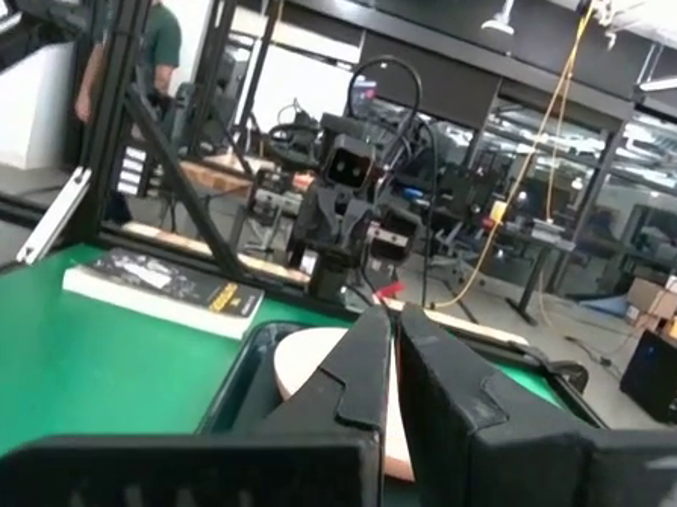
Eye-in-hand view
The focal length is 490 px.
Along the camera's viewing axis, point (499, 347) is 0.8 m out.
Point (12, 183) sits 3.3 m from the camera.
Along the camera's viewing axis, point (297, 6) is 3.9 m out.
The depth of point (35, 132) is 3.7 m.
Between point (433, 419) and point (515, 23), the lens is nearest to point (433, 419).
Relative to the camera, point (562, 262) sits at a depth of 4.7 m.
